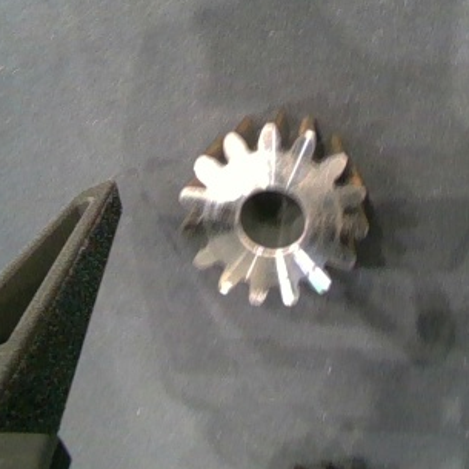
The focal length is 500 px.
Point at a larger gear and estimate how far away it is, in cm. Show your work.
Position in the image: (269, 180)
Edges: (204, 231), (365, 195)
Size in pixels = sqrt((365 - 204)^2 + (231 - 195)^2) = 165 px
Actual size: about 3.6 cm
Depth = focal length * actual size / size in pixels = 500 * 3.6 / 165 = 10.9 cm
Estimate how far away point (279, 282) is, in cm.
11.6
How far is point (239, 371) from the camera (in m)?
0.155
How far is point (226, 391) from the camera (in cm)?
15.8
